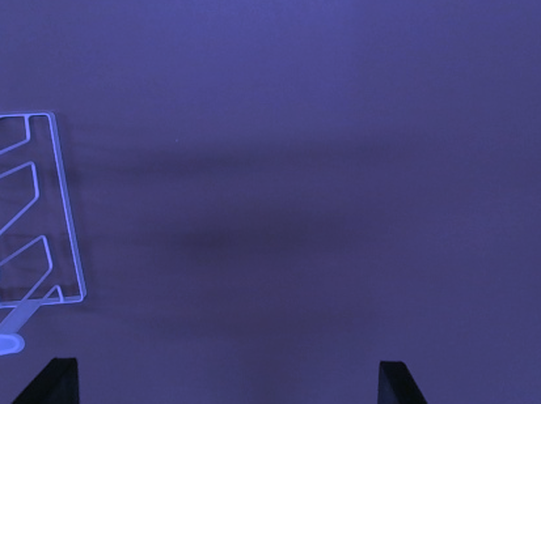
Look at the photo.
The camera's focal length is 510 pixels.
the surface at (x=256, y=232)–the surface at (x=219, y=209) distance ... 2.0 in
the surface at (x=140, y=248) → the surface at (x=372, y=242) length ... 10.7 in
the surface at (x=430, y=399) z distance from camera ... 26.3 in
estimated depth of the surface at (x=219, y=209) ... 22.9 in
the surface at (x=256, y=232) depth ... 23.2 in
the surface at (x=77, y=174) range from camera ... 22.3 in
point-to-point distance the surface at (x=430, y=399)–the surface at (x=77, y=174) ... 20.5 in
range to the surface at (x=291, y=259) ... 23.7 in
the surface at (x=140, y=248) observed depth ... 23.4 in
